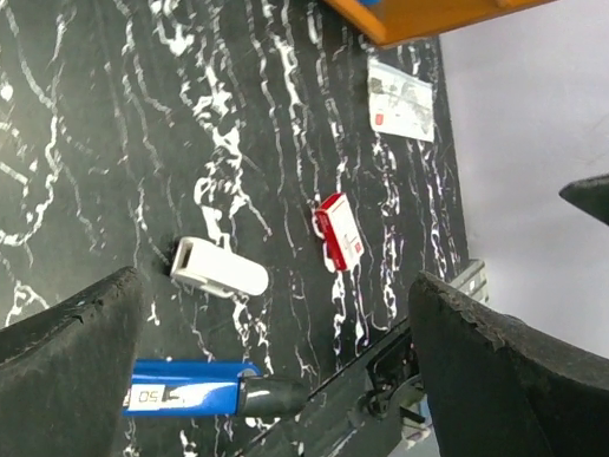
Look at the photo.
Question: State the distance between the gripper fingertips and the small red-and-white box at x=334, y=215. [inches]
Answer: 13.9 in

